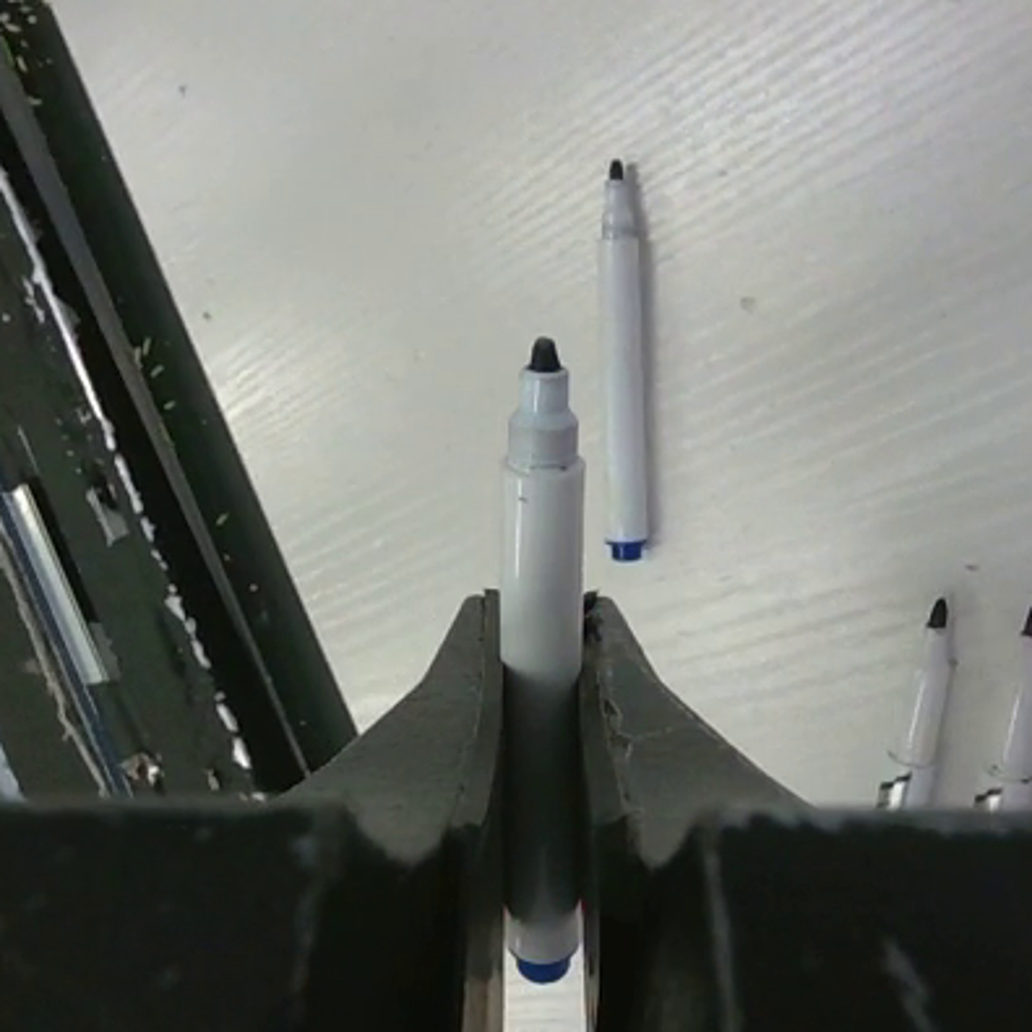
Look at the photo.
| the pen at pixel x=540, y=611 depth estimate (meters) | 0.11 |
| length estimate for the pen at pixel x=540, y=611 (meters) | 0.07 |
